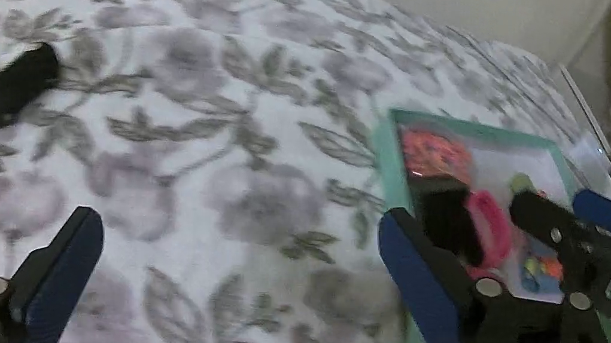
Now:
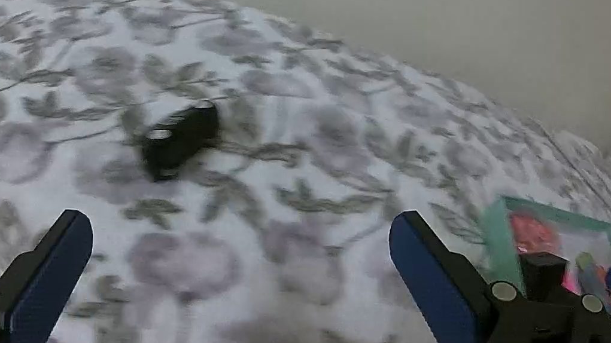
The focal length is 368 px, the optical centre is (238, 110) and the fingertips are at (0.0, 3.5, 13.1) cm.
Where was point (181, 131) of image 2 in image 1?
[13, 75]
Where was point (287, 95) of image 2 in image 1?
[139, 26]
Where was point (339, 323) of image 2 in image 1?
[166, 260]
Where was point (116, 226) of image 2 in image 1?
out of view
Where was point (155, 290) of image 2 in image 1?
out of view
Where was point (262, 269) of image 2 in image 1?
[86, 203]
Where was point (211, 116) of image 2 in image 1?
[48, 57]
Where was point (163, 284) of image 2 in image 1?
out of view
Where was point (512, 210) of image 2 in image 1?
[406, 124]
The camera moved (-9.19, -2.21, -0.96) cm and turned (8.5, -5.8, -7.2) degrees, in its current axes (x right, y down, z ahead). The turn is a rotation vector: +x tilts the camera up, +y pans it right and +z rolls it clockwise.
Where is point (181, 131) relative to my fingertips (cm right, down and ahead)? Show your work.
Same point in image 1: (13, 75)
Lens distortion: too large to triangulate
Estimated depth ≈ 24.0 cm
Right of the camera = (x − centre x) × depth / focal length = (181 − 238) × 24.0 / 368 = -3.7 cm
Down from the camera = (y − centre y) × depth / focal length = (131 − 110) × 24.0 / 368 = 1.4 cm
From the fingertips = (right, down, depth) − fingertips = (-3.7, 1.4, 24.0) − (0.0, 3.5, 13.1) = (-3.7, -2.1, 10.9) cm
Between the fingers? no
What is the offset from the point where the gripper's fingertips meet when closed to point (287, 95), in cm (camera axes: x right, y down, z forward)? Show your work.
Same point in image 1: (139, 26)
Lens distortion: small
Corrected for the turn = (139, 26) rotated by (-8.5, 5.8, 7.2) degrees = (187, 74)
Parallax in x = 187 − 287 = -100 px
Pixels from centre = 187 − 238 = -51 px
Depth = (focal length × move right − pixels from centre × move ahead) / parallax = (368 × (-9.19) − (-51) × (-0.96)) / (-100) = (-3381.92 − 48.96) / (-100) = -3430.88 / (-100) = 34.3 cm
Right of the camera = (x − centre x) × depth / focal length = (287 − 238) × 34.3 / 368 = 4.6 cm
Down from the camera = (y − centre y) × depth / focal length = (95 − 110) × 34.3 / 368 = -1.4 cm
From the fingertips = (right, down, depth) − fingertips = (4.6, -1.4, 34.3) − (0.0, 3.5, 13.1) = (4.6, -4.9, 21.2) cm
Between the fingers? no
